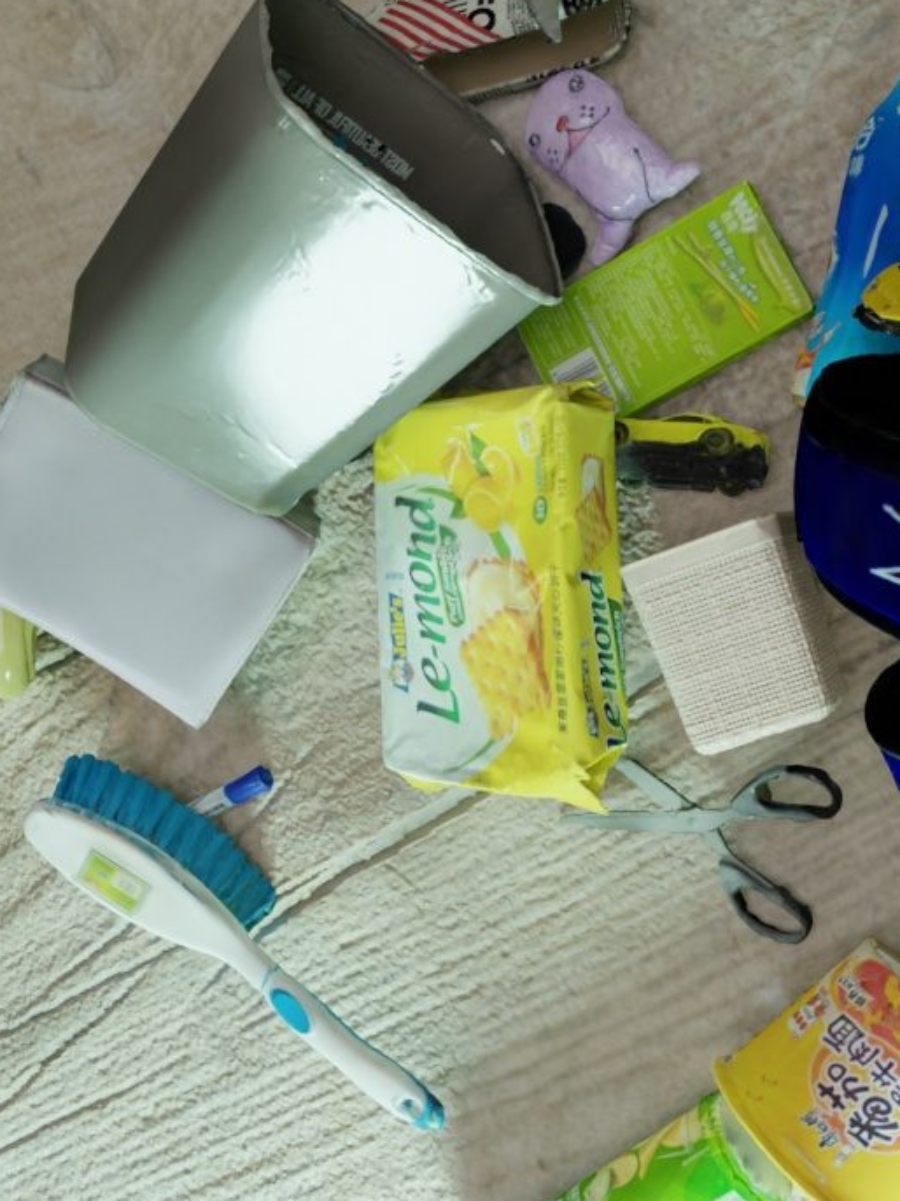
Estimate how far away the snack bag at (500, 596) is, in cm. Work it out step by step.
Edges: (495, 391), (511, 796)
Physical size across the view: about 22.9 cm
Size in the image = sqrt((511 - 495)^2 + (796 - 391)^2) = 405 px
Focal length: about 1610 px
Distance from the camera = focal length * physical size / size in the image = 1610 * 22.9 / 405 = 91.0 cm
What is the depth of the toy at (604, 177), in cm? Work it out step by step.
Edges: (537, 88), (653, 207)
Physical size across the view: about 9.6 cm
Size in the image = sqrt((653 - 537)^2 + (207 - 88)^2) = 166 px
Distance from the camera = focal length * physical size / size in the image = 1610 * 9.6 / 166 = 93.1 cm
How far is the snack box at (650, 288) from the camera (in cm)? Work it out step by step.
Edges: (542, 380), (783, 242)
Physical size across the view: about 15.9 cm
Size in the image = sqrt((783 - 542)^2 + (380 - 242)^2) = 278 px
Distance from the camera = focal length * physical size / size in the image = 1610 * 15.9 / 278 = 92.1 cm
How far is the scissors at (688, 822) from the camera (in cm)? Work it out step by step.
Edges: (579, 813), (799, 943)
Physical size across the view: about 14.4 cm
Size in the image = sqrt((799 - 579)^2 + (943 - 813)^2) = 256 px
Distance from the camera = focal length * physical size / size in the image = 1610 * 14.4 / 256 = 90.6 cm
